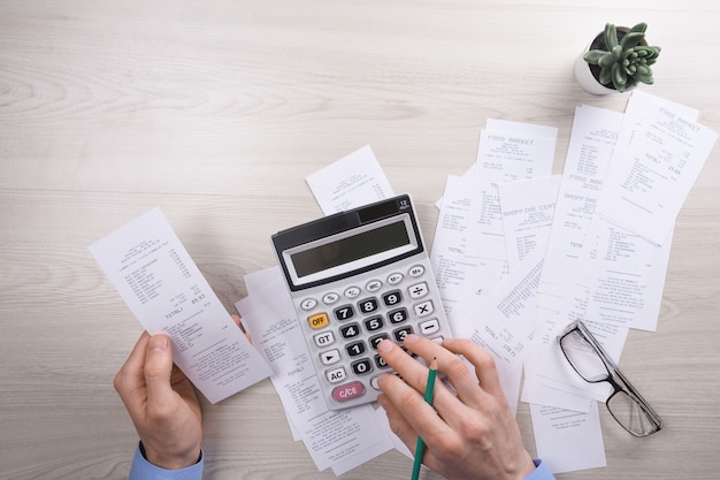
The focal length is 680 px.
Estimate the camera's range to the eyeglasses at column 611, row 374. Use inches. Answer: 26.1 inches.
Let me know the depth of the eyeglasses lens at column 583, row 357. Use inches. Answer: 26.6 inches.
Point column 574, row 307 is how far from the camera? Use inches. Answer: 26.5 inches.
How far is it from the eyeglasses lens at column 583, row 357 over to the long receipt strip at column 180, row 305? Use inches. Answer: 15.7 inches.
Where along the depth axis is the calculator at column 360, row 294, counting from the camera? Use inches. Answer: 25.0 inches.
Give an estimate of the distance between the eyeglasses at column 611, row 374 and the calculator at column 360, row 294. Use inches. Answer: 10.3 inches.
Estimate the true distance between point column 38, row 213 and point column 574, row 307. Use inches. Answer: 21.2 inches.
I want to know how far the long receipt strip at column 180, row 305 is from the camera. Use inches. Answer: 25.0 inches.
